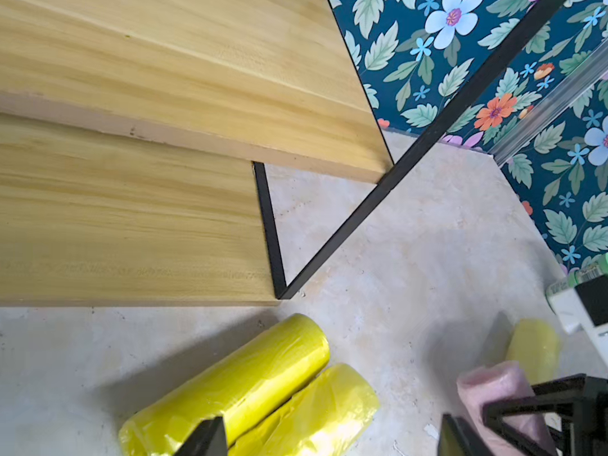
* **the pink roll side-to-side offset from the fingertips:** right 0.12 m
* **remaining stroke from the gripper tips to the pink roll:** 0.16 m
